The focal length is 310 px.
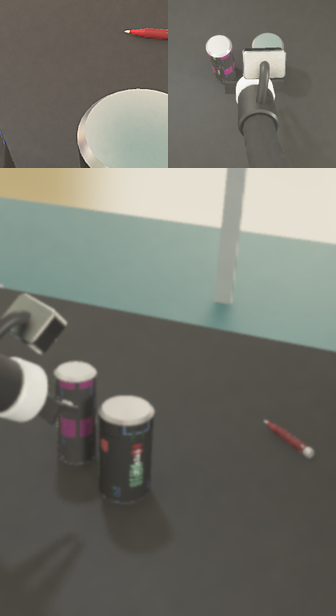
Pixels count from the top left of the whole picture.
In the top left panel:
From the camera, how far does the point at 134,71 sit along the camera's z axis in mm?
376

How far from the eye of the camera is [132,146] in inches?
5.59

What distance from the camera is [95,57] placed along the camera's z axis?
0.402 meters

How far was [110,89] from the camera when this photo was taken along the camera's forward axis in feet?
1.163

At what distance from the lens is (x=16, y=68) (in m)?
0.394

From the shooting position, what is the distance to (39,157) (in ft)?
0.944
